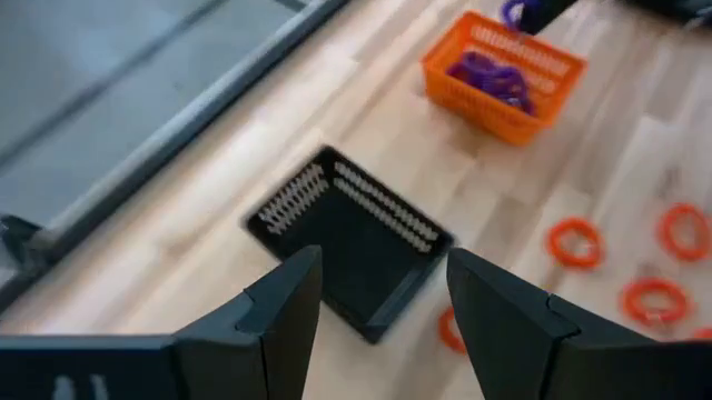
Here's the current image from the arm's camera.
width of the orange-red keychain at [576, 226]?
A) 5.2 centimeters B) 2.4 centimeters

A

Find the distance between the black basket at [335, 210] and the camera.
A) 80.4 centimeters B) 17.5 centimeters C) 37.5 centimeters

C

